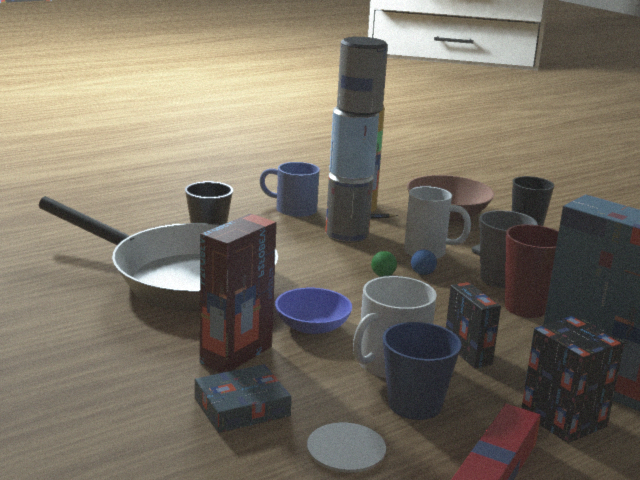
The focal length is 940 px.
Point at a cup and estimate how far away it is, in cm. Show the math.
Location: (529, 268)
Opposite edges: (519, 315), (533, 225)
Size in the image = √((533 - 519)² + (315 - 225)²) = 91 px
Real size ≈ 13.3 cm
Distance from the camera = focal length · real size / size in the image = 940 · 13.3 / 91 = 137.4 cm
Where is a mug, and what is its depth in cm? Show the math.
Location: (431, 221)
Opposite edges: (435, 255), (441, 189)
Size in the image = √((441 - 435)² + (255 - 189)²) = 66 px
Real size ≈ 11.0 cm
Distance from the camera = focal length · real size / size in the image = 940 · 11.0 / 66 = 156.7 cm
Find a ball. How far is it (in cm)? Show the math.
Location: (384, 264)
Opposite edges: (371, 264), (396, 264)
Size in the image = 396 - 371 = 25 px
Real size ≈ 3.8 cm
Distance from the camera = focal length · real size / size in the image = 940 · 3.8 / 25 = 142.9 cm
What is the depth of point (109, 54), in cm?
277.0
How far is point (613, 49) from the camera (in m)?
3.258
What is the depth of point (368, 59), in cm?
142.9
